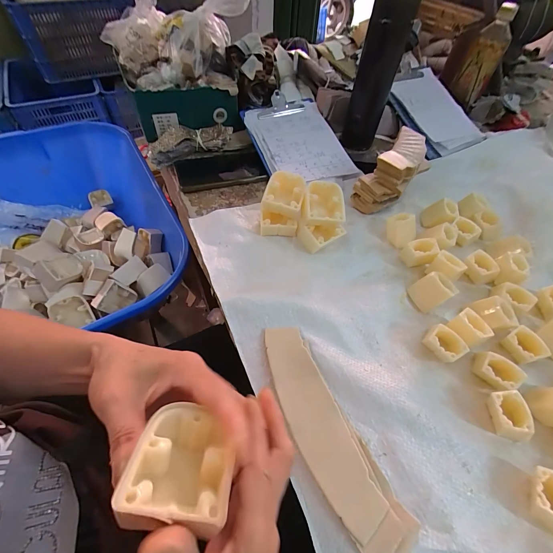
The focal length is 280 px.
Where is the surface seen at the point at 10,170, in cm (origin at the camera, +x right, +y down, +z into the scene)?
(-64.0, -25.6, 68.1)

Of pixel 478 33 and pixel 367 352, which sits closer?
pixel 367 352

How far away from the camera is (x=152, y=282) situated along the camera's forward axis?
503mm

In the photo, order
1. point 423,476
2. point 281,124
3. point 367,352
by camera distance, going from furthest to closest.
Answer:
point 281,124 → point 367,352 → point 423,476

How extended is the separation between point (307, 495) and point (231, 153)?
517mm

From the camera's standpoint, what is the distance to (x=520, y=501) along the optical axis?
0.797 ft

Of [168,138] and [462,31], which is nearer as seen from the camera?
[168,138]

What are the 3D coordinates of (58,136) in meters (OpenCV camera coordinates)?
(-0.527, -0.340, 0.686)

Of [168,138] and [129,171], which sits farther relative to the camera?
[129,171]

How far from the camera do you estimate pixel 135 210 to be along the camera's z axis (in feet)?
2.545

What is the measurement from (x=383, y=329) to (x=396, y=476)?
0.461 ft

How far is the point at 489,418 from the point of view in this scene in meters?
0.285

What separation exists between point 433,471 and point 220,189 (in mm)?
439

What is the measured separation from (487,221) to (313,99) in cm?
38.4

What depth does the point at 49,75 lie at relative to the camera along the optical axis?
4.351 feet

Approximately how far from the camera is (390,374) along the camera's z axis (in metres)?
0.297

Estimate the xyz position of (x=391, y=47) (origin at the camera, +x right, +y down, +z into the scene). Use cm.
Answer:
(18.6, -37.0, 45.8)

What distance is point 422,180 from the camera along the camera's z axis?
19.95 inches

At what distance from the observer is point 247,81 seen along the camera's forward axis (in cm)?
50.4

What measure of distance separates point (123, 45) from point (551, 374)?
0.829m

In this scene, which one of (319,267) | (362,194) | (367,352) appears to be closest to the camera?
(367,352)

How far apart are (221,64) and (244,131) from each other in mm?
119

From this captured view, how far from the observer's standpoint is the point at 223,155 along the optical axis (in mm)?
529
